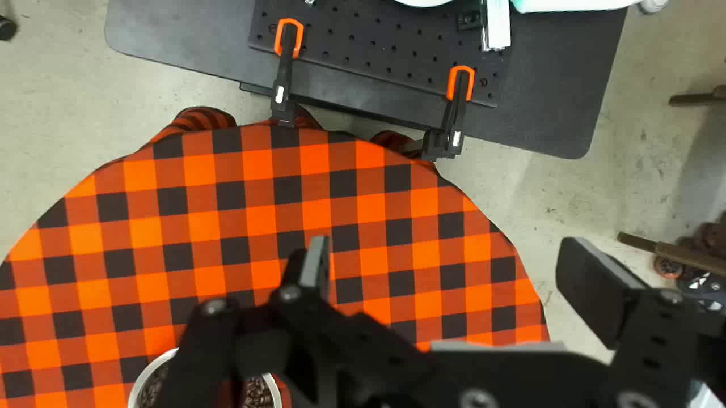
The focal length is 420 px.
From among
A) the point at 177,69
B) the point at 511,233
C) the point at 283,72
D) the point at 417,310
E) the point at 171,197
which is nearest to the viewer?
the point at 283,72

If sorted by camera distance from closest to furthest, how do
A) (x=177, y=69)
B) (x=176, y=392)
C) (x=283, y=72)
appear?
(x=176, y=392) → (x=283, y=72) → (x=177, y=69)

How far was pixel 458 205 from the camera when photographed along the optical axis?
2.053ft

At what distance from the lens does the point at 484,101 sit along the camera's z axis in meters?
0.59

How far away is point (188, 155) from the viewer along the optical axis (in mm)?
584

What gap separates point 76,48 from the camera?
1.17m

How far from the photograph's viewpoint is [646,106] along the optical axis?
137.3cm

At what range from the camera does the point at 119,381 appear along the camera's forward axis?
614mm

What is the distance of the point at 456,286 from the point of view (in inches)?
25.23

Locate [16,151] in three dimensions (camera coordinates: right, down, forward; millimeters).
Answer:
(-1000, -153, 1200)

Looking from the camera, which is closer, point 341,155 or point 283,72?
point 283,72

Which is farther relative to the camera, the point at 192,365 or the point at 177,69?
the point at 177,69

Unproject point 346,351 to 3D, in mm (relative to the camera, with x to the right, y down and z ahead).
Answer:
(-4, 31, 87)

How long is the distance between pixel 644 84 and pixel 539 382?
1.61 m

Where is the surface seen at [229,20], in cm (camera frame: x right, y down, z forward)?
(-18.0, -24.9, 56.0)

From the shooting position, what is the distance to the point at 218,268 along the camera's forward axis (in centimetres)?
60.5

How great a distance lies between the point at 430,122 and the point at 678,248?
98.9cm

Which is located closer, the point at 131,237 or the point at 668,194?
the point at 131,237

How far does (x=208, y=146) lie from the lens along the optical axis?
1.919 ft

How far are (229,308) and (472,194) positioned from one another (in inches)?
51.46

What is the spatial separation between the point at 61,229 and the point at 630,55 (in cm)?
158.0

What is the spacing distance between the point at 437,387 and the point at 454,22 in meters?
0.58

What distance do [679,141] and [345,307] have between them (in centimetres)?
138.5
